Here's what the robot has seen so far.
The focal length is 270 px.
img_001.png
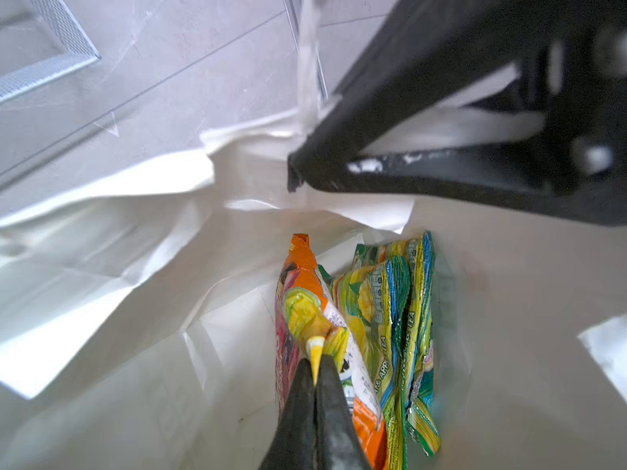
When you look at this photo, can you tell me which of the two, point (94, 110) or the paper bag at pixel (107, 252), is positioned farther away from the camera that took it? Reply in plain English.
It would be point (94, 110).
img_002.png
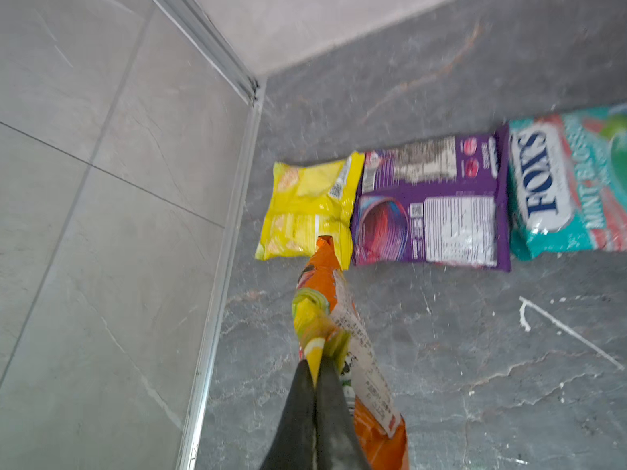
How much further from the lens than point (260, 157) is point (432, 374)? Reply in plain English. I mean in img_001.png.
Roughly 10.3 cm farther from the camera.
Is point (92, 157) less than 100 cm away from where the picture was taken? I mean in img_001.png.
yes
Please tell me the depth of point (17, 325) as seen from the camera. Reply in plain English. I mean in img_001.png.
About 7.5 cm.
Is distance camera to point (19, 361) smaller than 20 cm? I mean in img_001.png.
yes
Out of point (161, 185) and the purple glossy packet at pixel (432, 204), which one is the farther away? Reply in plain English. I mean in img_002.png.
Farther: point (161, 185)
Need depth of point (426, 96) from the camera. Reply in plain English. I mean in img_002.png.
The camera is 32.9 cm from point (426, 96).
